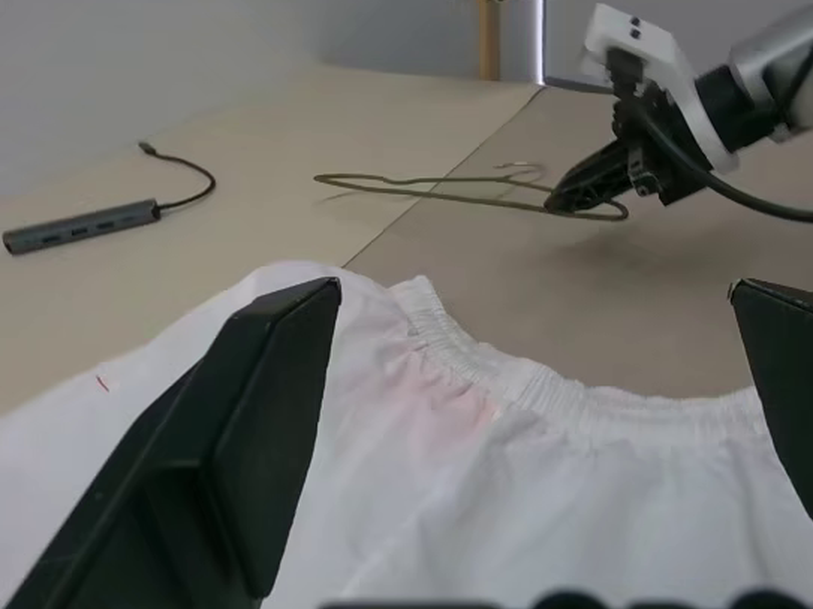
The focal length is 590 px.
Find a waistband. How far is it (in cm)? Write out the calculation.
Location: (607, 412)
Edges: (412, 325), (751, 439)
Span in the image = √((751 - 412)² + (439 - 325)²) = 358 px
Actual span ≈ 18.1 cm
Depth = focal length · actual span / span in the image = 590 · 18.1 / 358 = 29.8 cm
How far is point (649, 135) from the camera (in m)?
0.324
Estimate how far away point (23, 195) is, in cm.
55.7
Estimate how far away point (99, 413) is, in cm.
30.3
